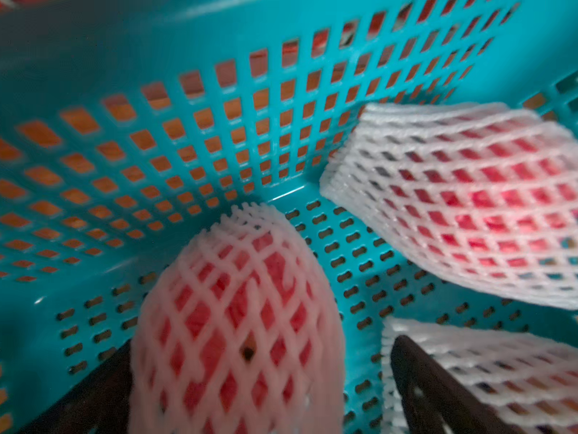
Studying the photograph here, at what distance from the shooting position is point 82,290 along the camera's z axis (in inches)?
5.09

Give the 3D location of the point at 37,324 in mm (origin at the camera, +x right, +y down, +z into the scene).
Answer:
(-135, 54, 122)

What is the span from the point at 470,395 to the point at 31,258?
16.7 cm

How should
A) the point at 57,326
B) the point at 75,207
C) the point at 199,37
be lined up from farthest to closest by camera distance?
the point at 57,326 > the point at 75,207 > the point at 199,37

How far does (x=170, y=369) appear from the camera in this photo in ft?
0.23

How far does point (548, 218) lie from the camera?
9.5cm

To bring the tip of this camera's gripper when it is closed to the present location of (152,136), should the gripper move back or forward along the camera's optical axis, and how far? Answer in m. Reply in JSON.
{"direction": "back", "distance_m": 0.019}

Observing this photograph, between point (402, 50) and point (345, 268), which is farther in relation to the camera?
point (345, 268)

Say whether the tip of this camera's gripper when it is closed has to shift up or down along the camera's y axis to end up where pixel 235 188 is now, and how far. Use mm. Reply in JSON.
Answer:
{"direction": "up", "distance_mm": 62}

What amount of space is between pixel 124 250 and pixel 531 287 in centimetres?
19.5

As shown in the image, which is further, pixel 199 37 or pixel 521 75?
pixel 521 75

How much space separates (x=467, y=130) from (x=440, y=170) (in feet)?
0.06

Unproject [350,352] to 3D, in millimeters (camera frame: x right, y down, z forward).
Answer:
(35, 73, 145)

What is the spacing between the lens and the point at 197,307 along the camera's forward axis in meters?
0.08

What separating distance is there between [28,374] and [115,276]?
2.20 inches

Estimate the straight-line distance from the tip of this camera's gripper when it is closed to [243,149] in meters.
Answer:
0.08

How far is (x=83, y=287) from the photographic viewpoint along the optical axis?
0.13 metres

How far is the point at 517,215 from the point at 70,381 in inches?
8.47

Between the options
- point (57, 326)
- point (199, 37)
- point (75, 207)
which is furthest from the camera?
point (57, 326)

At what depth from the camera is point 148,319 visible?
0.259ft

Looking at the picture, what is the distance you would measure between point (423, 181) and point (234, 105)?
7.9cm

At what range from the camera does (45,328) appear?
0.12m

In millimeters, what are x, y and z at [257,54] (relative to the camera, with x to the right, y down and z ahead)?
(-9, -45, 70)

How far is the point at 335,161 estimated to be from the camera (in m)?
0.12

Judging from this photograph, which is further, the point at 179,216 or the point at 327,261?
the point at 327,261

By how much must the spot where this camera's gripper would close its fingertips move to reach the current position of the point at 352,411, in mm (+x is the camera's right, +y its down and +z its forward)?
(42, 53, 44)

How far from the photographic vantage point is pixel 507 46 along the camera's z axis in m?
0.12
